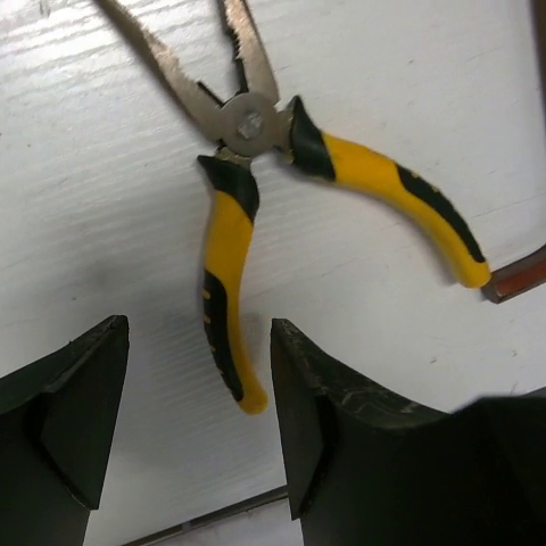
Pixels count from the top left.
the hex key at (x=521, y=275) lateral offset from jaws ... 13 centimetres right
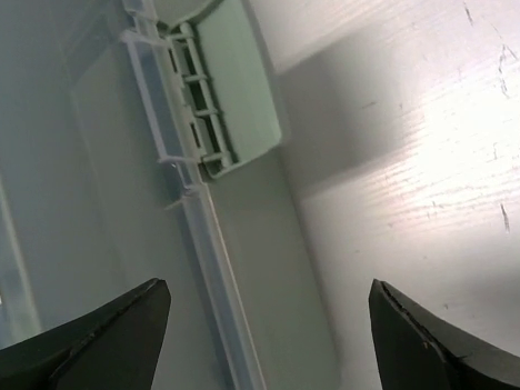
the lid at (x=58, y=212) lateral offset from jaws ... 9 centimetres left
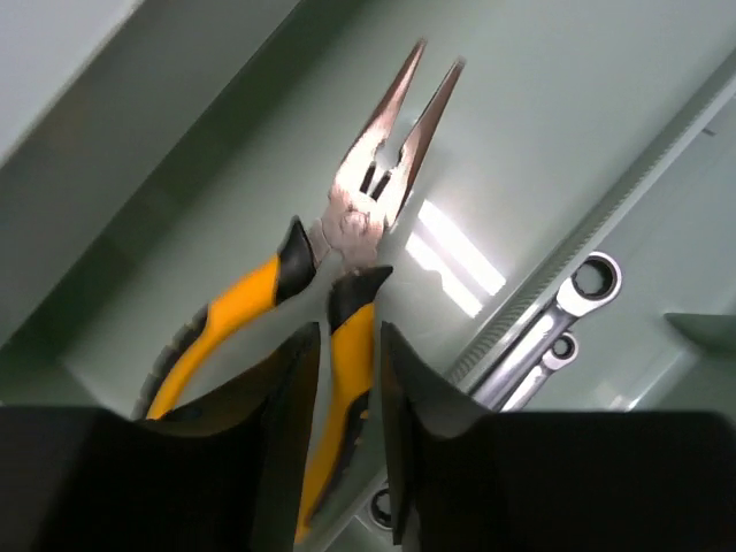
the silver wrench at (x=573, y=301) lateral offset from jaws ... 14 centimetres right
